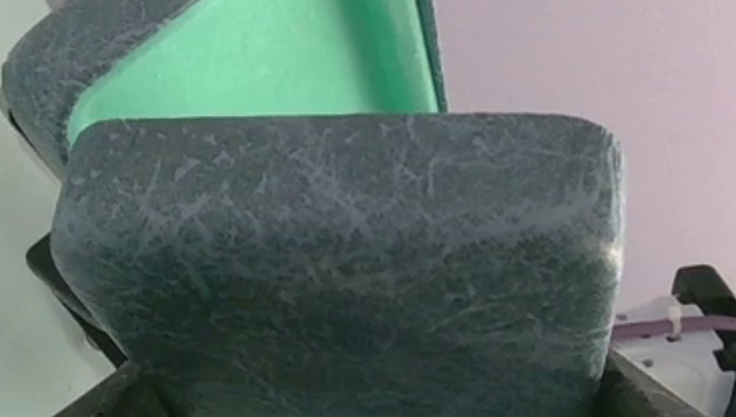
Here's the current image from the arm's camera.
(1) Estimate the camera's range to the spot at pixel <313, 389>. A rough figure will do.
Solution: Depth: 12 cm.
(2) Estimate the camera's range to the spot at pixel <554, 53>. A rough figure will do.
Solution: Depth: 85 cm.
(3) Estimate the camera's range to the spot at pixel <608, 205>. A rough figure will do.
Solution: Depth: 9 cm.
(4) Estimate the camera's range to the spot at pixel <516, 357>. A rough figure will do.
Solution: Depth: 11 cm.
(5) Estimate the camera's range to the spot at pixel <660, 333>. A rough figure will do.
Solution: Depth: 44 cm.
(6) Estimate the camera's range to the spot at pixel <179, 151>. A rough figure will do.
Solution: Depth: 11 cm.
